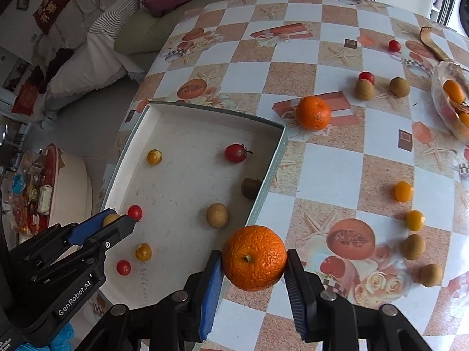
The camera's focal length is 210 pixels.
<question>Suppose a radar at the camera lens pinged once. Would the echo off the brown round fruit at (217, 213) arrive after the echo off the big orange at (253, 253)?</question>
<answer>yes</answer>
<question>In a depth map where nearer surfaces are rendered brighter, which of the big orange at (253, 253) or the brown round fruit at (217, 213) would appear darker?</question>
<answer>the brown round fruit</answer>
